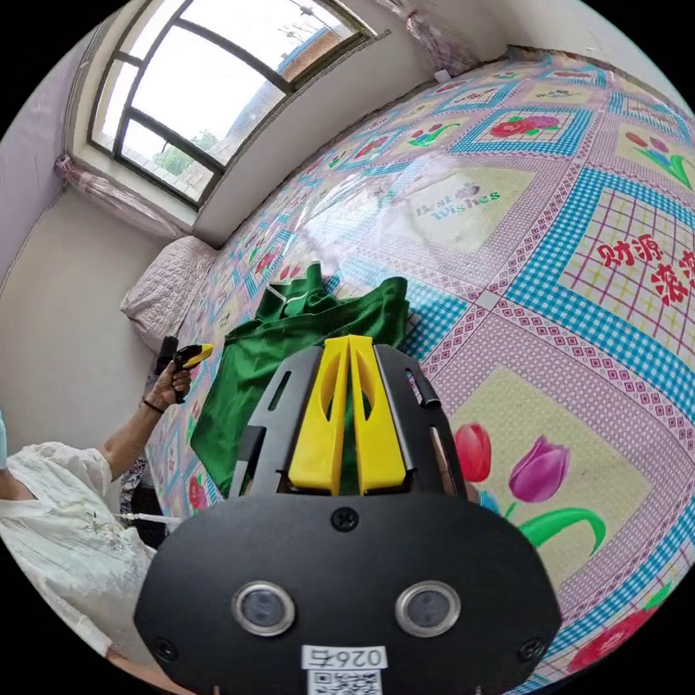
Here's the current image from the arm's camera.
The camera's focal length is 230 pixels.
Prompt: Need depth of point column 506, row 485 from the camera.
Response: Looking through the camera, point column 506, row 485 is about 5.0 in away.

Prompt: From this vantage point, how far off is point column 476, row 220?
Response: The depth of point column 476, row 220 is 9.1 in.

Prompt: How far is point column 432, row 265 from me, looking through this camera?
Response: The range from the camera to point column 432, row 265 is 10.1 in.

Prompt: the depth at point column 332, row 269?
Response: From where the picture was taken, point column 332, row 269 is about 16.0 in away.

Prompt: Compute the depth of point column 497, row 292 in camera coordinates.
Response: From the viewpoint of this photo, point column 497, row 292 is 7.4 in away.

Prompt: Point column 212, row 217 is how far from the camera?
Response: The scene depth at point column 212, row 217 is 64.7 in.

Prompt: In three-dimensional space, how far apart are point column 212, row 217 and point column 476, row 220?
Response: The estimated distance from point column 476, row 220 to point column 212, row 217 is 86.2 in.

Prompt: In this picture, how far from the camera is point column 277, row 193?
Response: The camera is separated from point column 277, row 193 by 50.2 in.

